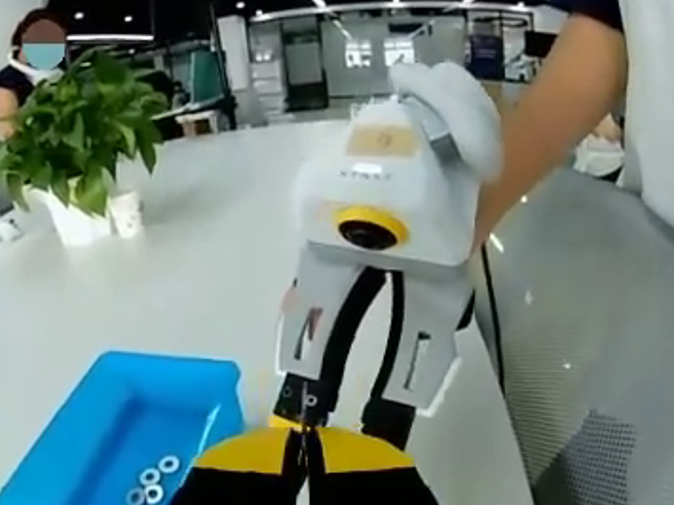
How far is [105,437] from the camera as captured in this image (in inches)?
9.71

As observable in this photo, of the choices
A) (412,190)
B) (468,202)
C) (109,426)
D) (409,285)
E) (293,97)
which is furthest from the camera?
(293,97)

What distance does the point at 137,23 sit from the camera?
392.9cm

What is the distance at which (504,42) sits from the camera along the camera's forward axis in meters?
4.98

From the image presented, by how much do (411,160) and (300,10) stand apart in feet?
18.63

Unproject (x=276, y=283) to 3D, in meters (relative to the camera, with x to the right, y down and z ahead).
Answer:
(-0.071, 0.037, 0.469)

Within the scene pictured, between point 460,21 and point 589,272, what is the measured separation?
586.3cm

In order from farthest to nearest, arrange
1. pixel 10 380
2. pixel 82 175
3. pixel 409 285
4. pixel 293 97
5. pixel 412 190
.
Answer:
pixel 293 97 > pixel 82 175 > pixel 10 380 > pixel 409 285 > pixel 412 190

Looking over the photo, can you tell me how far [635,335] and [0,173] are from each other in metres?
0.81

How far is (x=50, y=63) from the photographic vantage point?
1054 mm

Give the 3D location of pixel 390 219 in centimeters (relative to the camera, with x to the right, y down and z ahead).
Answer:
(1.8, -1.1, 13.6)

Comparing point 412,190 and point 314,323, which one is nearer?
point 412,190

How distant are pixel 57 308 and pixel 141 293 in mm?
125

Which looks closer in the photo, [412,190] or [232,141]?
[412,190]

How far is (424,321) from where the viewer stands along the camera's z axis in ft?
0.57

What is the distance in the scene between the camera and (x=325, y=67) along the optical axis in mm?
5093

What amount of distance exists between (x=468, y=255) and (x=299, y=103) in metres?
5.55

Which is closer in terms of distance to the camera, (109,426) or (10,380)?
(109,426)

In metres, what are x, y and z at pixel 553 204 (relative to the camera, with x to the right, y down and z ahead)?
(0.199, -0.043, 0.328)

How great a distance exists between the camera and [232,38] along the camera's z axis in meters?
4.86

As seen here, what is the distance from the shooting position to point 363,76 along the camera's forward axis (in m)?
5.13

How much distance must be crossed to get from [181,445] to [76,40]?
17.263ft

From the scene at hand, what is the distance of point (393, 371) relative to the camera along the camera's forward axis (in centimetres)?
16.9
